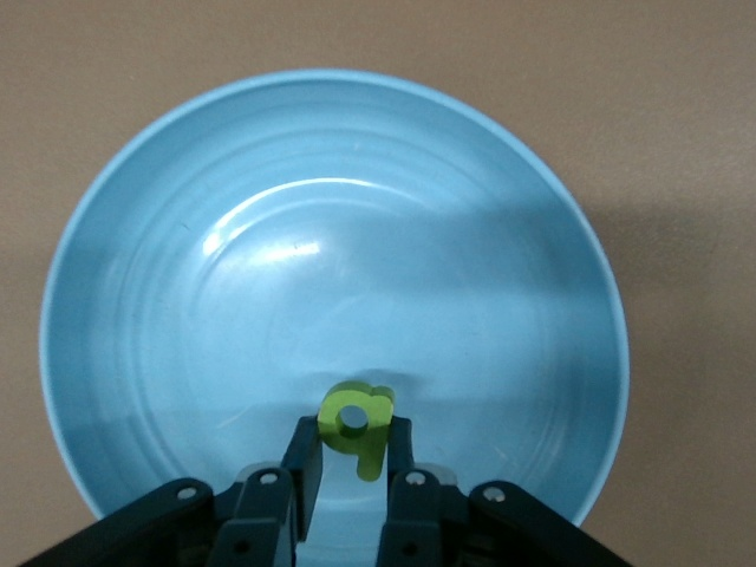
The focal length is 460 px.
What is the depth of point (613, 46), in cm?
15.8
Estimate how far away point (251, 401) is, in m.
0.180
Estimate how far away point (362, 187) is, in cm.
16.6
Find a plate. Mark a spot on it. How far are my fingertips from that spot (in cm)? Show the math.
Where the fingertips would meet: at (353, 461), depth ≈ 16.4 cm
Plate: at (313, 229), depth ≈ 17.0 cm
Ahead = object depth − fingertip depth = 17.0 − 16.4 = 0.6 cm
Right of the fingertips ≈ -1.5 cm
Down from the fingertips ≈ -8.4 cm
Total distance = √(ahead² + right² + down²) = √(0.6² + (-1.5)² + (-8.4)²) = 8.6 cm
